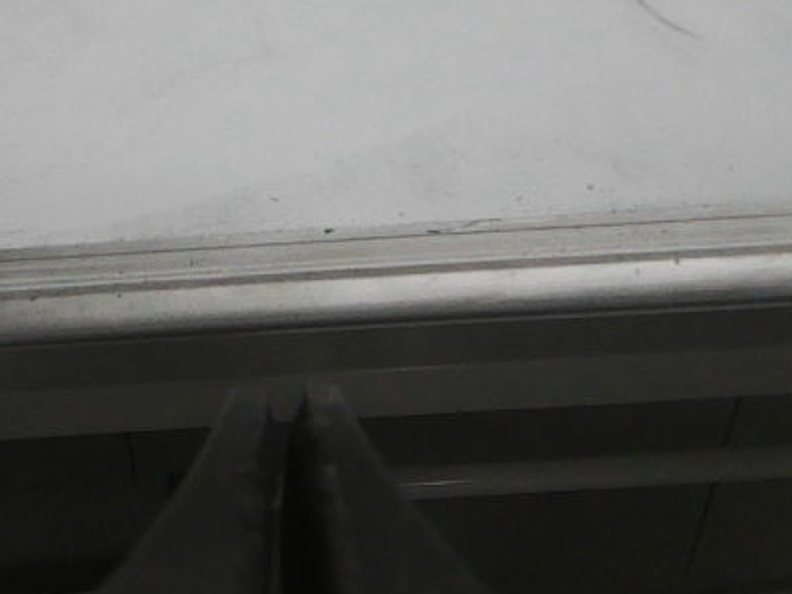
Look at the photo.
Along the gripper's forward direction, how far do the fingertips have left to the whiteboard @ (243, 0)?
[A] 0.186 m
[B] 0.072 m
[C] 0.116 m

C

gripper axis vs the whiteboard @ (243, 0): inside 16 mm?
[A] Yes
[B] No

B

